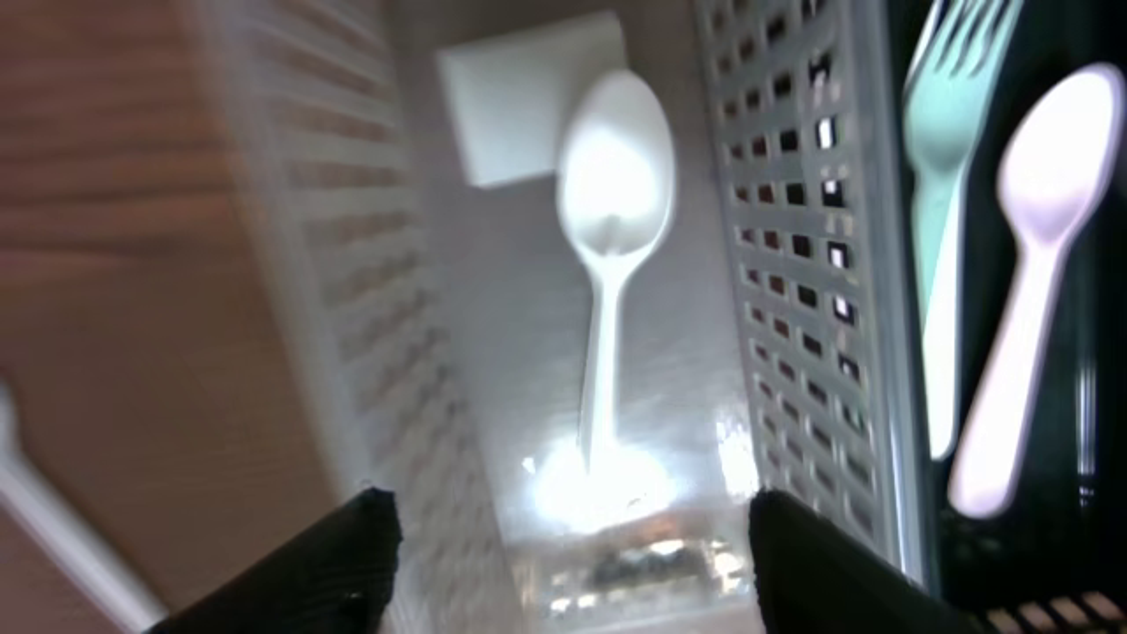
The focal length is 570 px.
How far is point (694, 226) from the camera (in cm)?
20.4
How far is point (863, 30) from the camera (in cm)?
10.9
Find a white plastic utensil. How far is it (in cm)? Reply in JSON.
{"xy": [1059, 161], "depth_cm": 19.1}
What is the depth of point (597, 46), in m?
0.19
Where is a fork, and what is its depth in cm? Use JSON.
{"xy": [957, 69], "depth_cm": 18.4}
